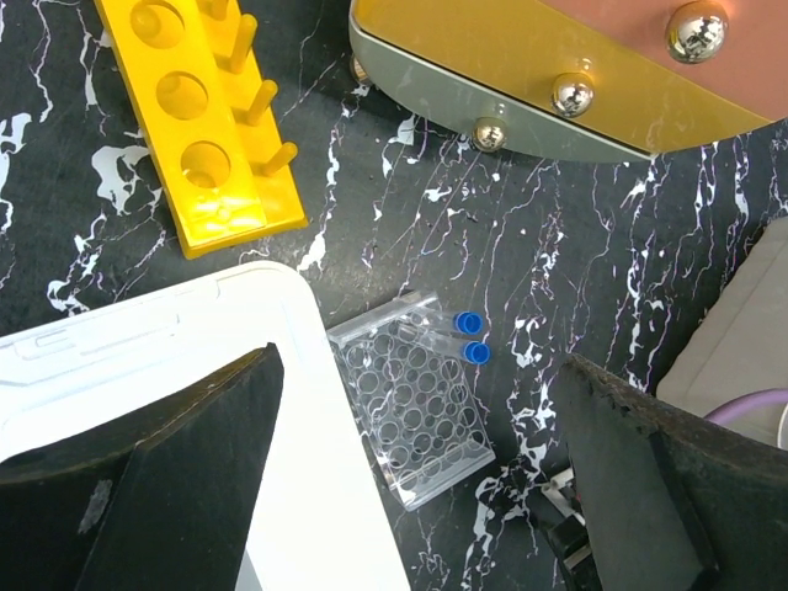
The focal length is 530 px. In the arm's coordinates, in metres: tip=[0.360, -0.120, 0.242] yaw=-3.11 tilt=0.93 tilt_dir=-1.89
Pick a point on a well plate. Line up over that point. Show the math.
Well plate: pixel (410, 425)
Where the gripper would land: (279, 319)
Error right in the picture ≈ 0.097 m
Error up in the picture ≈ -0.080 m
Picture right, in the arm's axes = (cos(yaw), sin(yaw)) = (cos(-3.11), sin(-3.11)) = (-1.000, -0.032)
Picture up, in the arm's axes = (-sin(yaw), cos(yaw)) = (0.032, -1.000)
Move = error right × picture right + error up × picture up = 0.097 × (-1.000, -0.032) + (-0.080) × (0.032, -1.000) = (-0.100, 0.077) m
New position = tip + move = (0.360, -0.120) + (-0.100, 0.077) = (0.260, -0.043) m
Length of the move = √((-0.100)² + 0.077²) = 0.126 m
Lined up before the move (within 0.02 m)? 0.126 ≥ 0.02, so no
